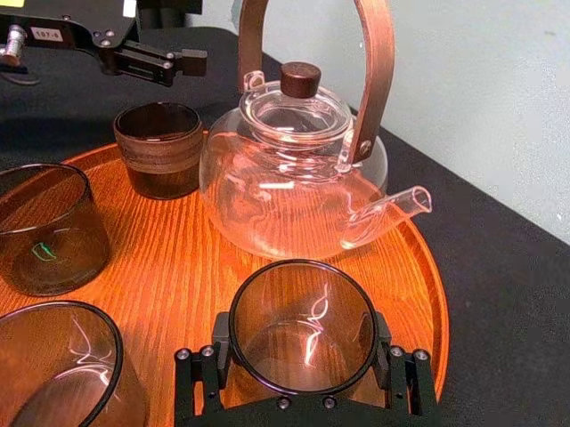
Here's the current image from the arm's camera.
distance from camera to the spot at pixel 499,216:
33.0 cm
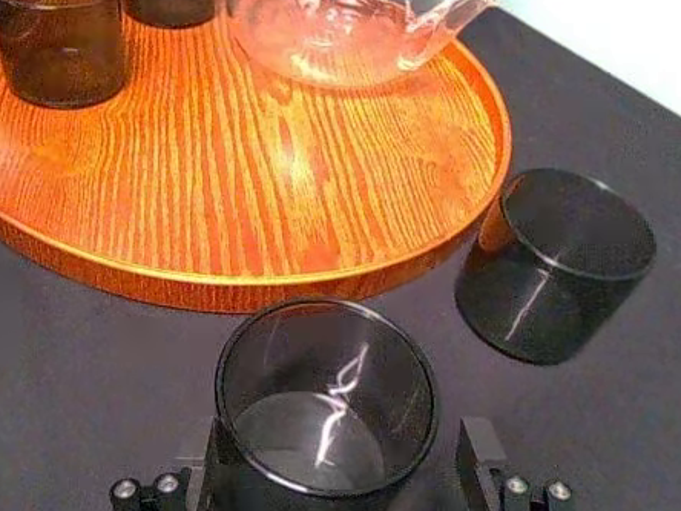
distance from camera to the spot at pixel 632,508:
22.7 cm
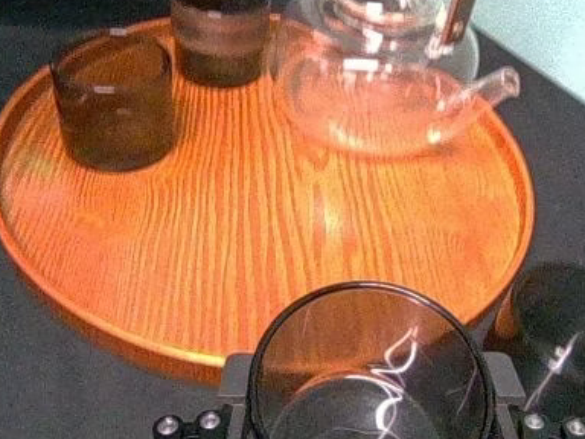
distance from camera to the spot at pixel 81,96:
32.9 cm
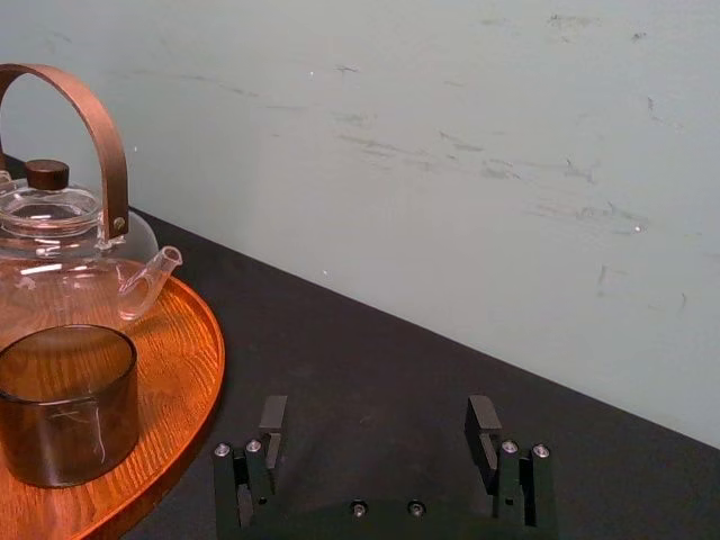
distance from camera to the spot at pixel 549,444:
33.7 cm
